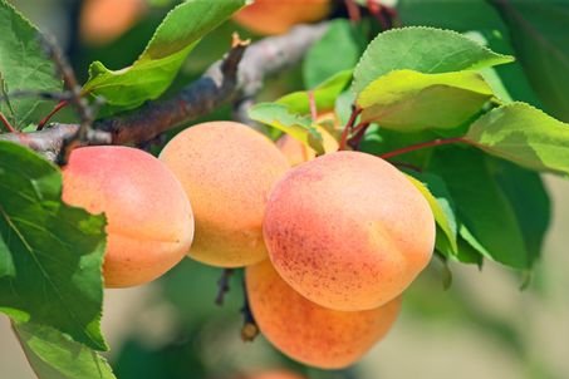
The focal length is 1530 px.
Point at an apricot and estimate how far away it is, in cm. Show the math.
Position in the image: (348, 231)
Edges: (266, 211), (432, 251)
Size in pixels = √((432 - 266)² + (251 - 211)²) = 171 px
True size ≈ 5.0 cm
Distance from the camera = focal length × true size / size in pixels = 1530 × 5.0 / 171 = 44.7 cm
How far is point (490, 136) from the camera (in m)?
0.48
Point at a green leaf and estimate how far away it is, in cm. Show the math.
Position in the image: (422, 54)
Edges: (359, 60), (511, 57)
Size in pixels = √((511 - 359)² + (60 - 57)²) = 152 px
True size ≈ 4.7 cm
Distance from the camera = focal length × true size / size in pixels = 1530 × 4.7 / 152 = 47.3 cm
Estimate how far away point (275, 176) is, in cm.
47.6
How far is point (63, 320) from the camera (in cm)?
42.2
